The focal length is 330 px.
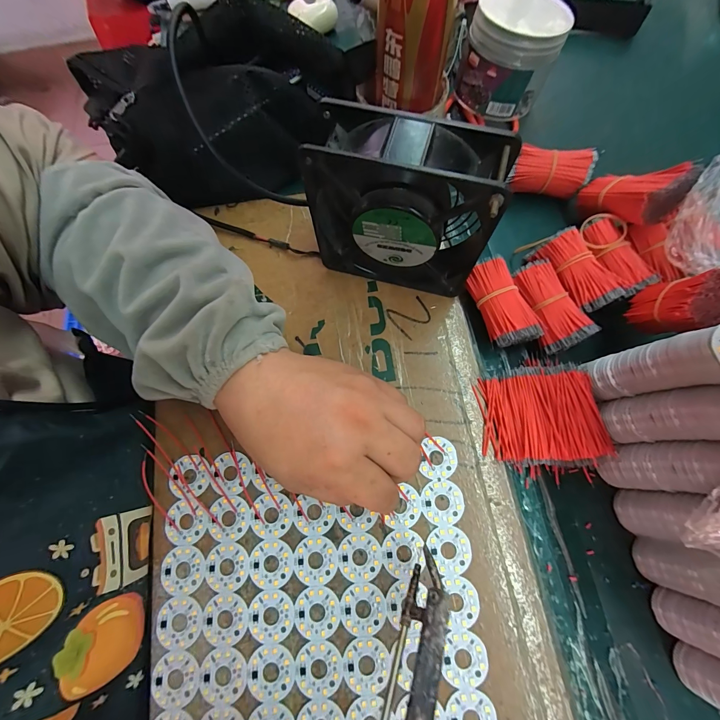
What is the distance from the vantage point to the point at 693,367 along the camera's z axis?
0.573 feet

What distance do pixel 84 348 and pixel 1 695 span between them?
0.251 m

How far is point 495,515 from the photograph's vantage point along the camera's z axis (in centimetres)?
23.2

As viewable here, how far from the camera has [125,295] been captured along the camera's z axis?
0.200 metres

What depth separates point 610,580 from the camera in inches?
8.72

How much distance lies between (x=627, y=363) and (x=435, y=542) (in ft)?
0.579

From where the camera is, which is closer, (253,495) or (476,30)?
(253,495)

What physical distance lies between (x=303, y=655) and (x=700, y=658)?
0.241m

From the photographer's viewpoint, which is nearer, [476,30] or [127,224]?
[127,224]

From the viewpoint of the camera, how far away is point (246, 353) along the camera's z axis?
19.6cm

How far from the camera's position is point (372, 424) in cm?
17.7

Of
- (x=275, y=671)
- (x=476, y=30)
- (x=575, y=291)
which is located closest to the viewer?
(x=275, y=671)

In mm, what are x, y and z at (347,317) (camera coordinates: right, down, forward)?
(-11, -37, 278)

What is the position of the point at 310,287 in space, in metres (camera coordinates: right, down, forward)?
(-0.043, -0.064, 0.288)

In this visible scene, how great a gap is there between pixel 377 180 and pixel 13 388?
9.95 inches

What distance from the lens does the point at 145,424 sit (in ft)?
0.798

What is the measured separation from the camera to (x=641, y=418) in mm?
209

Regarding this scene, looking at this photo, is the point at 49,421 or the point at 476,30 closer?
the point at 49,421

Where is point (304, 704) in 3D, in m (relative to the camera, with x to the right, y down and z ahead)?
(-0.034, 0.215, 0.203)

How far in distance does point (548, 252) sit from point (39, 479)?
0.379m

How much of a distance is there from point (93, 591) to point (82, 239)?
0.210 m

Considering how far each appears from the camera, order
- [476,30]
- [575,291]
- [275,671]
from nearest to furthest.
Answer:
[275,671]
[575,291]
[476,30]

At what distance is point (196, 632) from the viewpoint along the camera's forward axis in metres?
0.216
